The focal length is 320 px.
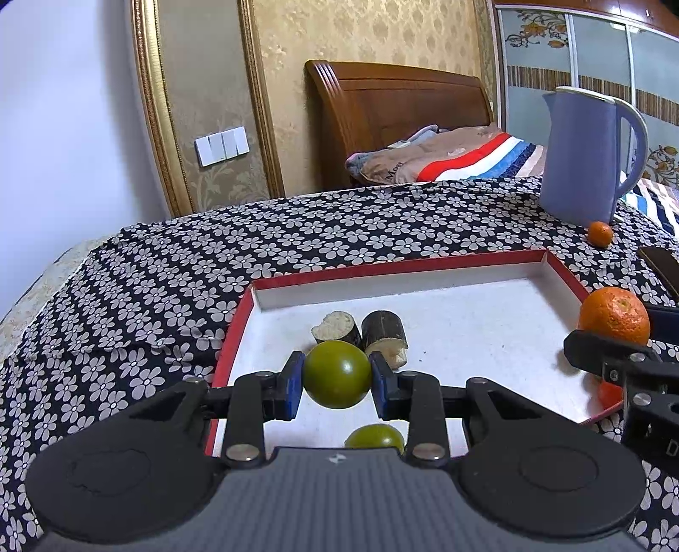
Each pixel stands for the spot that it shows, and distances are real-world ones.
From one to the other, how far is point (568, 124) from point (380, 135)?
3.281 feet

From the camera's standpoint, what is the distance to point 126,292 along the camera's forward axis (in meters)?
0.389

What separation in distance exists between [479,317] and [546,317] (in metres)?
0.073

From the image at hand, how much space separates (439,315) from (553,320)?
11.9 cm

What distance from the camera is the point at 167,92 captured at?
69.8cm

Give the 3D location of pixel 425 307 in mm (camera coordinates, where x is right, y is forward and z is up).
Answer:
(85, 293, -23)

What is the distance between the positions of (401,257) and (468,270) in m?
0.099

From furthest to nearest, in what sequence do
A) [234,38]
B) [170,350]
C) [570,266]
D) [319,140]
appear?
[319,140]
[234,38]
[570,266]
[170,350]

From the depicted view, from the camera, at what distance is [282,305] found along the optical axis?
310 mm

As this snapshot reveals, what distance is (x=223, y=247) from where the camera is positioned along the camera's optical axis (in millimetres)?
468

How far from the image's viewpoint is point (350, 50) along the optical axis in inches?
45.33

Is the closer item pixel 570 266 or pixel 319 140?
pixel 570 266

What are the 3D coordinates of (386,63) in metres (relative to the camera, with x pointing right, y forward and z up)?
(0.256, 1.333, 1.126)

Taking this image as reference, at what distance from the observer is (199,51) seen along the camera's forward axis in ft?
2.319

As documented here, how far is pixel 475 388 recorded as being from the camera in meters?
0.088

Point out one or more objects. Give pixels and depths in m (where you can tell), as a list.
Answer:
- red-rimmed tray (398, 265): 0.299 m
- dark flat slab (662, 268)

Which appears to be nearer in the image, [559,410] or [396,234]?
[559,410]

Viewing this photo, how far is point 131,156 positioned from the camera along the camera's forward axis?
76.5cm
